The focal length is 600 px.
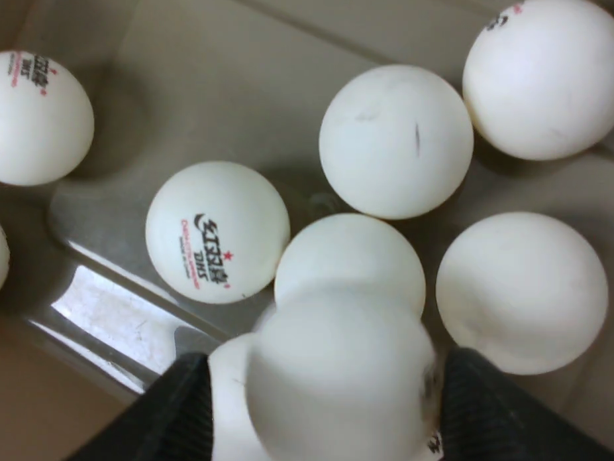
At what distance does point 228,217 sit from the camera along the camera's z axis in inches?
5.67

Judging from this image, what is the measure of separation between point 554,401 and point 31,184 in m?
0.161

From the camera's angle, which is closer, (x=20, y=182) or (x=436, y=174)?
(x=436, y=174)

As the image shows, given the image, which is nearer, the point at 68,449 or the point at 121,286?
the point at 68,449

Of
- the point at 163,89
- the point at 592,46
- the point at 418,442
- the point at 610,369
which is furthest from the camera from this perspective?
the point at 163,89

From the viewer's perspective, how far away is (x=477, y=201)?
0.550ft

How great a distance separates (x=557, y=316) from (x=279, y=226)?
68mm

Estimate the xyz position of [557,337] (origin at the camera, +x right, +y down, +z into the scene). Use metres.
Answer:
(0.055, 0.024, 0.133)

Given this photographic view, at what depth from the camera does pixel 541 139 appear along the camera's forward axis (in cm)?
13.7

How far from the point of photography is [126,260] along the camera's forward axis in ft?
0.622

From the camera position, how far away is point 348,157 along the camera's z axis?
0.139 metres

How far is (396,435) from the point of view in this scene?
98 millimetres

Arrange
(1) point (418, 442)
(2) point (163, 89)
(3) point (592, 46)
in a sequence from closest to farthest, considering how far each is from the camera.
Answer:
(1) point (418, 442) → (3) point (592, 46) → (2) point (163, 89)

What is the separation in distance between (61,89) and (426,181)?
0.104m

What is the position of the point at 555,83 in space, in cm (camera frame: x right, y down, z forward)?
(5.3, -3.1, 13.0)

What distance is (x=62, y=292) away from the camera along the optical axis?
19.4 centimetres

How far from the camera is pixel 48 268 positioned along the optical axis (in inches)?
7.68

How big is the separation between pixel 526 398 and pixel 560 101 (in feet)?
0.224

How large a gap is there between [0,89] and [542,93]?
0.138 meters

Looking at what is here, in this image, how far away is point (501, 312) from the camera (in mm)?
134

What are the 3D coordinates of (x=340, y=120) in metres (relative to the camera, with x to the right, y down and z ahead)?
(0.008, -0.026, 0.142)

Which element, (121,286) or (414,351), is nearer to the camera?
(414,351)

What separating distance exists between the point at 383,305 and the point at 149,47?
126mm
